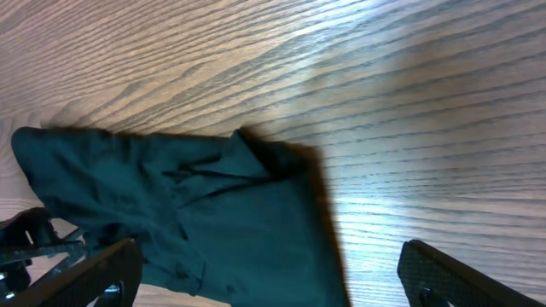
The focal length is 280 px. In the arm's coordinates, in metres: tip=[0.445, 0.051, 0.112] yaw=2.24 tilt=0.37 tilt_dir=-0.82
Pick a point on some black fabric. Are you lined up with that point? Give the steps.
Black fabric: at (209, 197)
Spot straight below the gripper: (333, 132)
Gap right in the picture ≈ -0.091 m
Gap up in the picture ≈ -0.062 m
Picture right, in the arm's axes = (cos(yaw), sin(yaw)) = (cos(2.24), sin(2.24)) = (-0.620, 0.784)
Picture up, in the arm's axes = (-sin(yaw), cos(yaw)) = (-0.784, -0.620)
Move = gap right × picture right + gap up × picture up = -0.091 × (-0.620, 0.784) + (-0.062) × (-0.784, -0.620) = (0.105, -0.033) m
Target = tip + move = (0.445, 0.051) + (0.105, -0.033) = (0.550, 0.018) m
Length of the move = √(0.105² + (-0.033)²) = 0.110 m
Lined up (within 0.02 m)? 0.110 ≥ 0.02, so no
